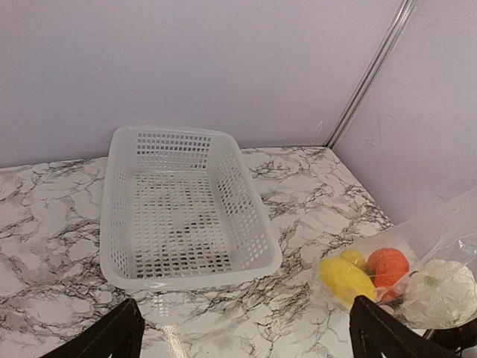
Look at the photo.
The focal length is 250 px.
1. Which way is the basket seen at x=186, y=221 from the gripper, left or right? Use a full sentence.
The side of the gripper that the basket seen at x=186, y=221 is on is the left.
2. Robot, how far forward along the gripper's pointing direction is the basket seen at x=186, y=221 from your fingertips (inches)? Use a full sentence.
In the pointing direction, the distance still to close between the jaws and the basket seen at x=186, y=221 is 13.7 in.
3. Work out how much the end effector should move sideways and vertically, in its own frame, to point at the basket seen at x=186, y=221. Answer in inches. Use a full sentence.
Aligning the claw with the basket seen at x=186, y=221 in the gripper frame takes 4.5 in to the left and 7.2 in down.
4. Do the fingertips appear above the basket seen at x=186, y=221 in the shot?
No.
